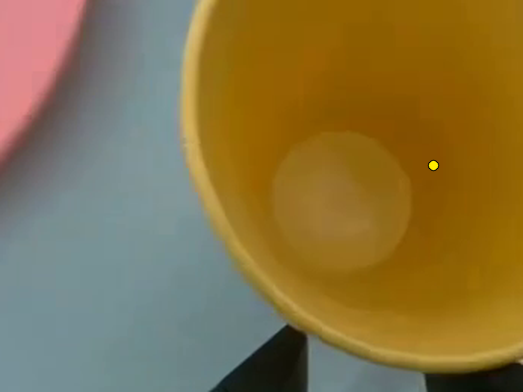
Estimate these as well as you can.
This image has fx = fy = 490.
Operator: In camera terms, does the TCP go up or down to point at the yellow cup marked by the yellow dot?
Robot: Up, toward the yellow cup marked by the yellow dot.
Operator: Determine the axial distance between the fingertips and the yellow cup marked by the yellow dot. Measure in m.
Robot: Around 0.039m to go.
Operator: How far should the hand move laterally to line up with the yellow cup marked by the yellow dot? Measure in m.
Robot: My estimate is 0.020m right.
